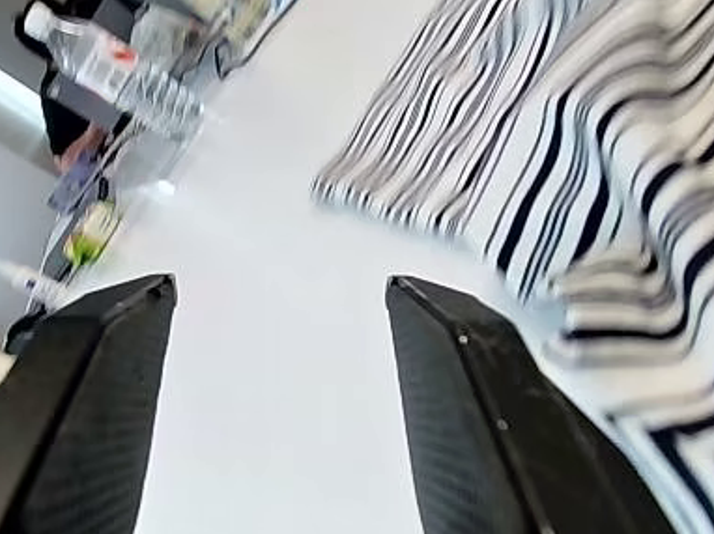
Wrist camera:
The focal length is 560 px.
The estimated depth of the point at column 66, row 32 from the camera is 67 centimeters.
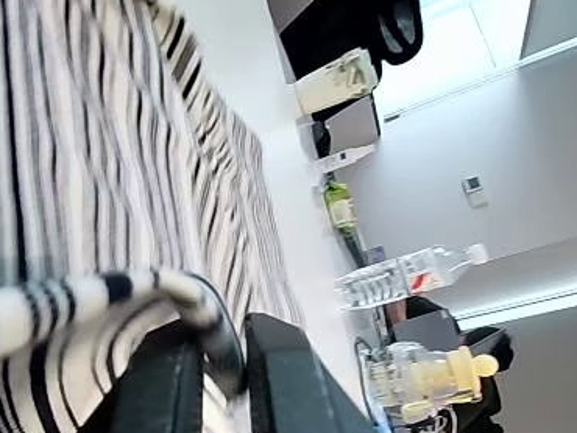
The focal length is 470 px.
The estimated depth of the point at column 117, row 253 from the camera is 17 centimeters.
